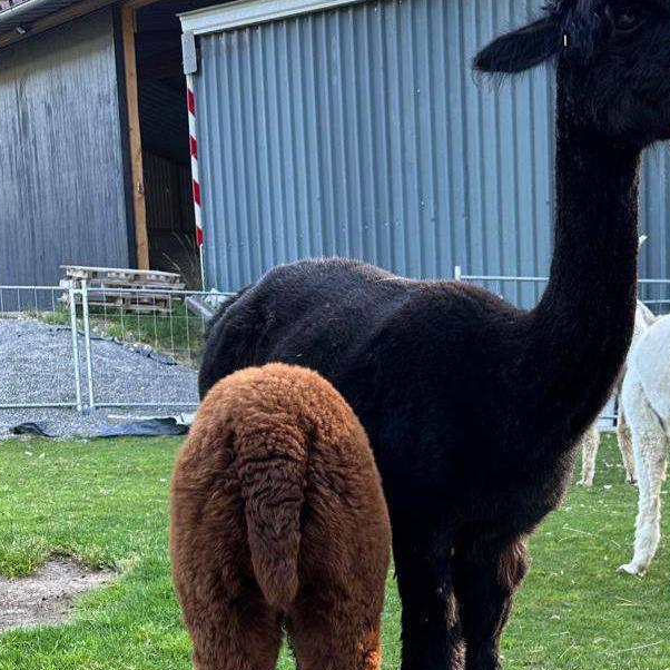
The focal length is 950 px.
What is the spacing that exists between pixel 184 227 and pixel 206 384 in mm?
24630

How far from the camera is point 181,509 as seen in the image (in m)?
2.17

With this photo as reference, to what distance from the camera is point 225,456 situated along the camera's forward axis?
2.13m

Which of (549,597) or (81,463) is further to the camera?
(81,463)

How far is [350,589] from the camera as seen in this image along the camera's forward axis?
7.10ft

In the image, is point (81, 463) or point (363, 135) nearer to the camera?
point (81, 463)

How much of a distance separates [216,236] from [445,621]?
11.0 metres

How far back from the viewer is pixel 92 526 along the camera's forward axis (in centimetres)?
597

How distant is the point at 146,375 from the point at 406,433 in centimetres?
879

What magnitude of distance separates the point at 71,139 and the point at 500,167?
8.24m

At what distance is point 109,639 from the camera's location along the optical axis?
4191 millimetres

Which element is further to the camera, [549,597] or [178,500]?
[549,597]

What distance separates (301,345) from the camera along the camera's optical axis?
3183 mm

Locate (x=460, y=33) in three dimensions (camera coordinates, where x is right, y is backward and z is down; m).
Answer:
(1.44, -10.73, -3.45)

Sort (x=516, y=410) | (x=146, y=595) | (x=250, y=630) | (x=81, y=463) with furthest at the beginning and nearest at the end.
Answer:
(x=81, y=463) → (x=146, y=595) → (x=516, y=410) → (x=250, y=630)

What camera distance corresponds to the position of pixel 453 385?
8.85ft

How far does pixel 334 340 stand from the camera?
3.08m

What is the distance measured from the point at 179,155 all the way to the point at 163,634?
24049 millimetres

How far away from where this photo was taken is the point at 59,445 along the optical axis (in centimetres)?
928

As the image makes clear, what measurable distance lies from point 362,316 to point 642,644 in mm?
2145

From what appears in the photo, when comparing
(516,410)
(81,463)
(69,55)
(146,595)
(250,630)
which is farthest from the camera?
(69,55)

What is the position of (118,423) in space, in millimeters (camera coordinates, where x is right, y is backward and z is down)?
(-2279, -10092, 931)

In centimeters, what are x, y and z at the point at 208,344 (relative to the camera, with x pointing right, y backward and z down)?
(-50, -381, 4)
